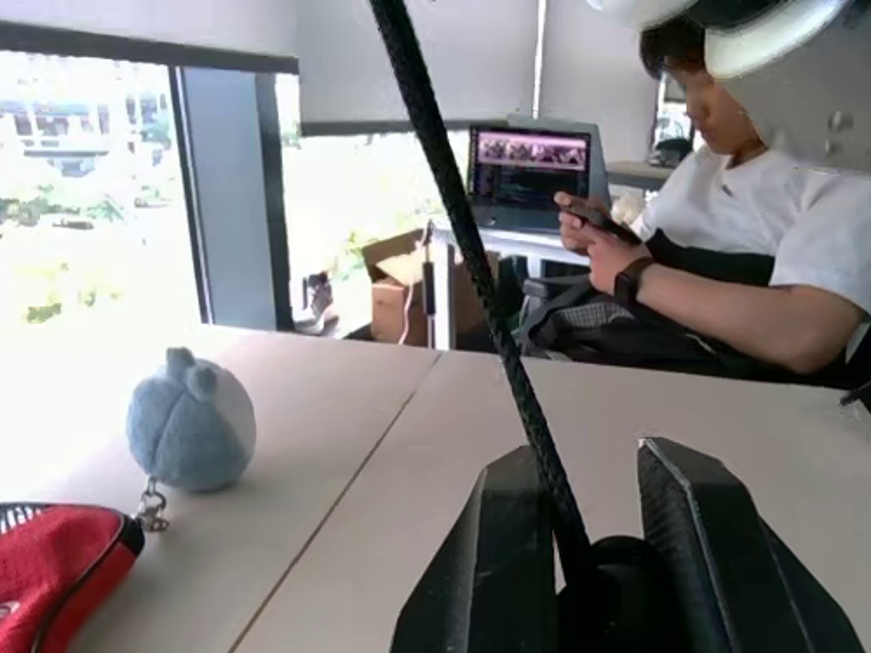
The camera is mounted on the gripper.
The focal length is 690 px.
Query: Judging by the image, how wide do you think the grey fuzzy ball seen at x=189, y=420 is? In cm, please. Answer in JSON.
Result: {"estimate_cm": 6.9}
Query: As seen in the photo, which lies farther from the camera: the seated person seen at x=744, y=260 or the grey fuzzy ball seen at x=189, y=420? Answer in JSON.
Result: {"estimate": "seated person"}
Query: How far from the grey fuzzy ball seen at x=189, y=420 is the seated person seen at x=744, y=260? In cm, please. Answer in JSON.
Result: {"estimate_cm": 71.8}
